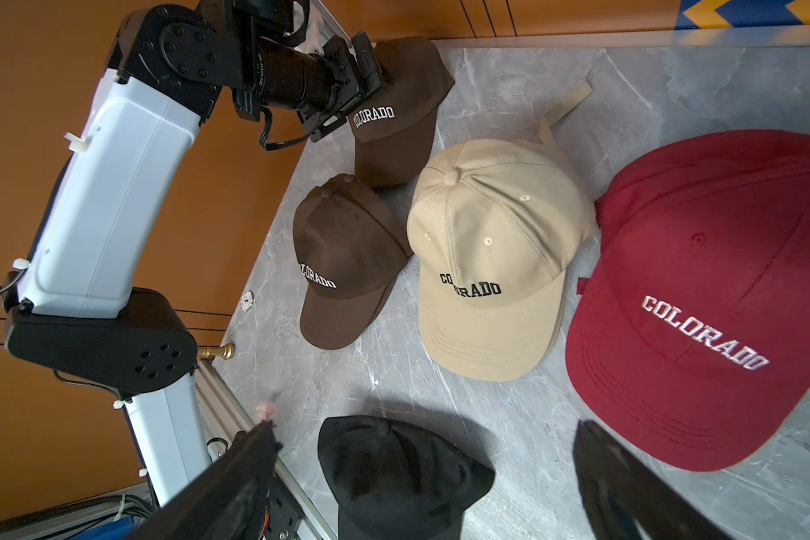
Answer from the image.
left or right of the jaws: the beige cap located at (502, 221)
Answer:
right
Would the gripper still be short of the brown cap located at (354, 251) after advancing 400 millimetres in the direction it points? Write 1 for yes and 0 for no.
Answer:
0
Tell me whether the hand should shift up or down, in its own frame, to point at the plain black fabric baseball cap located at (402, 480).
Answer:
down
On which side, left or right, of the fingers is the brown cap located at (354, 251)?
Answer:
left
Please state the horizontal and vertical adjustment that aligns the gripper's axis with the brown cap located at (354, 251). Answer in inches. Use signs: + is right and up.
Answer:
[-3.7, -3.0]
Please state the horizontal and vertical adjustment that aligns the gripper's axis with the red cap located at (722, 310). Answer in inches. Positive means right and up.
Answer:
[7.8, -1.1]
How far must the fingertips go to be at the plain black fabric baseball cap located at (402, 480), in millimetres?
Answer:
276
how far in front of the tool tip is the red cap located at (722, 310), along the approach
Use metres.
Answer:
0.109
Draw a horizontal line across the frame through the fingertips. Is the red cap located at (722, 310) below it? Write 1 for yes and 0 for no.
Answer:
0
